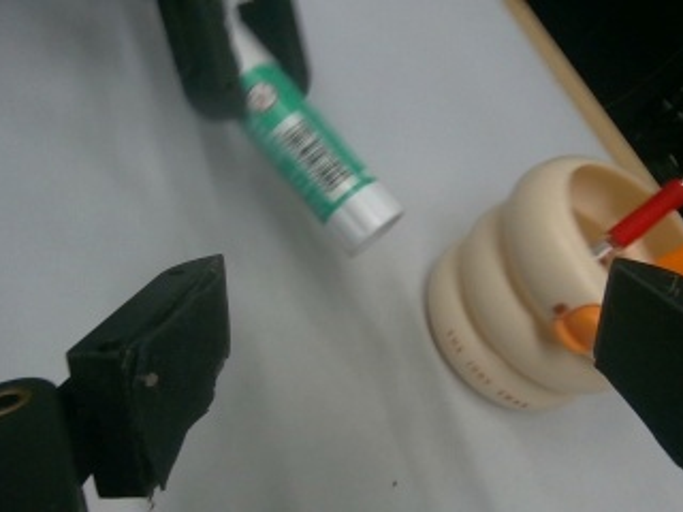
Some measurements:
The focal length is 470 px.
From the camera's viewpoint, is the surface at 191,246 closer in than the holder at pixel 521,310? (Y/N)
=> N
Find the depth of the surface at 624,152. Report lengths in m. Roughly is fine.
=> 0.48
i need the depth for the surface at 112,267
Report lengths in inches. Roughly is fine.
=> 8
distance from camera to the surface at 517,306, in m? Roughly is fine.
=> 0.19
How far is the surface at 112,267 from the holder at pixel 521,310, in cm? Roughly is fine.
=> 17
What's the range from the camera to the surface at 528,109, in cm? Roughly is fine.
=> 41
